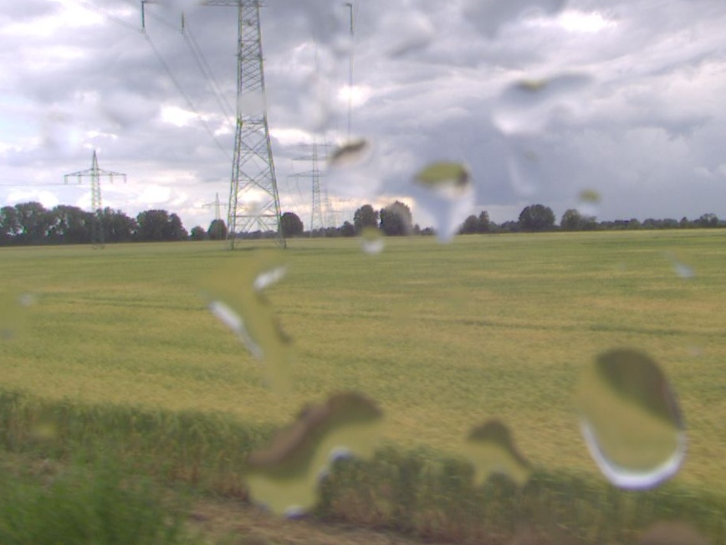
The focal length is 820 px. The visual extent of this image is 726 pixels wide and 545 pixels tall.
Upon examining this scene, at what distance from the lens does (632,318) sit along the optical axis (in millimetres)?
20602

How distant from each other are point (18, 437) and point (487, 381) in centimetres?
621

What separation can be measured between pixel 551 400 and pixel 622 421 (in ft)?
4.73

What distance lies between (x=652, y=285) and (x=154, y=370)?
26544mm

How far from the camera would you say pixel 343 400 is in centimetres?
1070

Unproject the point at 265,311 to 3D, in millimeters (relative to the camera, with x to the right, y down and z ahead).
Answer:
(-2894, 1142, 25407)

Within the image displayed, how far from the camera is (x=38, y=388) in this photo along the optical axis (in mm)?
11484

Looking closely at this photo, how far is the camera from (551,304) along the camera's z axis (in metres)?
26.6

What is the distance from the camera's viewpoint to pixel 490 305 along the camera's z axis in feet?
85.2

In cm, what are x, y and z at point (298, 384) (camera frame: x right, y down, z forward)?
(-89, 154, 1191)

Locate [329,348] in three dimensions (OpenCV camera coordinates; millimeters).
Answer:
(-625, 1427, 16153)

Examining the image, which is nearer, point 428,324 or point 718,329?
point 718,329

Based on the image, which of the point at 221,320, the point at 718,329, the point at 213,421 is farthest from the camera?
the point at 221,320

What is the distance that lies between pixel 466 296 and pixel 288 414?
2231 centimetres

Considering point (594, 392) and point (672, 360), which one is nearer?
point (594, 392)

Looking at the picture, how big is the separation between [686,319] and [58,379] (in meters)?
14.7

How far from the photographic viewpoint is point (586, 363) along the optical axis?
44.2ft

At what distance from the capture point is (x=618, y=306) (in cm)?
2500

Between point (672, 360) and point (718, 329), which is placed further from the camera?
point (718, 329)

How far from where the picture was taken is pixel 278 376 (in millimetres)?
12895

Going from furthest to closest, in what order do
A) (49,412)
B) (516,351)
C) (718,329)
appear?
(718,329)
(516,351)
(49,412)

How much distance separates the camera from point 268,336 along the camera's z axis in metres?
19.1

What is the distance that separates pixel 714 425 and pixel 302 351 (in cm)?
854
